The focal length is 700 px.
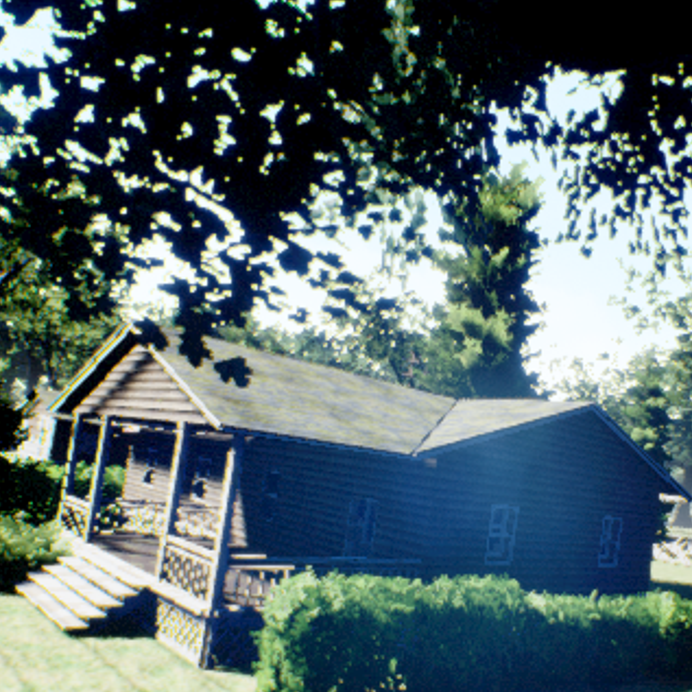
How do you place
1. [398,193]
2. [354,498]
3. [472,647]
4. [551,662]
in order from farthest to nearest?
[354,498] → [551,662] → [472,647] → [398,193]

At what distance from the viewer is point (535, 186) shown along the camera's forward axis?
34.3 m

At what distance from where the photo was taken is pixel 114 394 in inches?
777

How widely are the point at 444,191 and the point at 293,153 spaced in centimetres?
668

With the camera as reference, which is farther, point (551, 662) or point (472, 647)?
point (551, 662)

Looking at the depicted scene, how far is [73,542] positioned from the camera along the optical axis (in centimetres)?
1983

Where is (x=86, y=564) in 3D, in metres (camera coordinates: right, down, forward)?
(-6.15, 5.43, 18.06)

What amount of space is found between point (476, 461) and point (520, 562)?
330cm

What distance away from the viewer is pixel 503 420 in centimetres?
1793

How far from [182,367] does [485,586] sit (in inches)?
303

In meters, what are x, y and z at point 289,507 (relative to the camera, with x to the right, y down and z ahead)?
(-1.58, 4.90, 21.22)

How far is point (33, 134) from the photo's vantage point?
4.60 m

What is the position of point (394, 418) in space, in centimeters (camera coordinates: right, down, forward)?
(130, 186, 1770)

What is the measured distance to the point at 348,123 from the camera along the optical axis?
20.2ft

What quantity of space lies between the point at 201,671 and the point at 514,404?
38.2ft

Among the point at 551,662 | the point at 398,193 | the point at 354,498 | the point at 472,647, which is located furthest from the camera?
the point at 354,498

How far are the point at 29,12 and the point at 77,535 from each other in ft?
59.6

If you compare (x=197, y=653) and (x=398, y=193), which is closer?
(x=398, y=193)

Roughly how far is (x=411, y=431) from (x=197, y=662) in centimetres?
700

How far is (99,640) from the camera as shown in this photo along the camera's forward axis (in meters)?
14.3

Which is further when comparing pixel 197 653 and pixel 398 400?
pixel 398 400

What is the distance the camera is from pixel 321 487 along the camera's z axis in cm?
2001

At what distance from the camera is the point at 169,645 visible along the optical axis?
564 inches
